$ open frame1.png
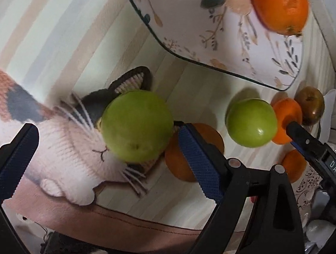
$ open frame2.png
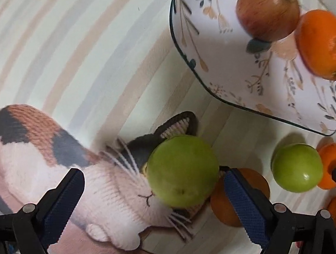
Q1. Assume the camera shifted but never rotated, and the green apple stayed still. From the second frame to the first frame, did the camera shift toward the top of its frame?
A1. No

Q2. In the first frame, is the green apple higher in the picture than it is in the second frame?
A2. Yes

